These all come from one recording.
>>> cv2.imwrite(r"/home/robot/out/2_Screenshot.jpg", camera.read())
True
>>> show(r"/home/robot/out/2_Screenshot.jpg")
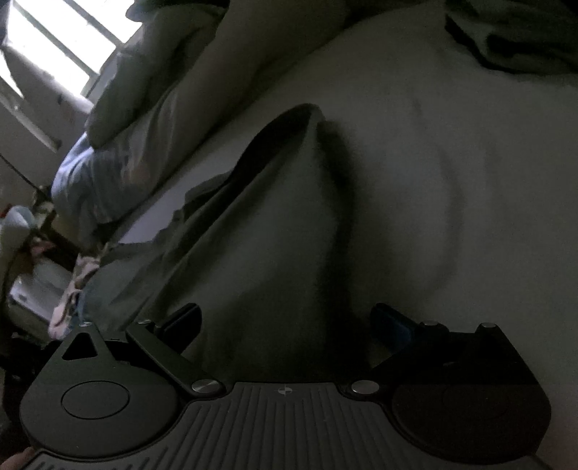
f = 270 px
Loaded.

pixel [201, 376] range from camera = 62 mm
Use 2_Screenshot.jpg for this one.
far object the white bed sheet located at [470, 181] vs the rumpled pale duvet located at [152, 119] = the rumpled pale duvet
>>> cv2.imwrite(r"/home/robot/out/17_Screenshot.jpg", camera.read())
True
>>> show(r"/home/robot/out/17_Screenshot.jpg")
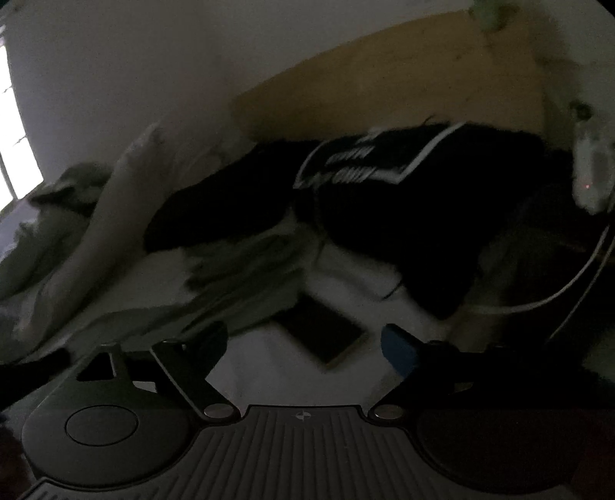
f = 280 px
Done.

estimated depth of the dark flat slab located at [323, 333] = 368 mm
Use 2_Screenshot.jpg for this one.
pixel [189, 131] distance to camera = 529 mm
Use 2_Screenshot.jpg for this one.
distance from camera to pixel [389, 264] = 152 mm
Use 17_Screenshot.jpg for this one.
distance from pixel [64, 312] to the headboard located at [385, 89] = 1106 mm
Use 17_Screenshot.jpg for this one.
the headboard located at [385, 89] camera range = 598 mm
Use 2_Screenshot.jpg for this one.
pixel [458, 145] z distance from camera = 159 mm
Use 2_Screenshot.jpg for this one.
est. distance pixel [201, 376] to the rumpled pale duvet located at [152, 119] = 624 mm
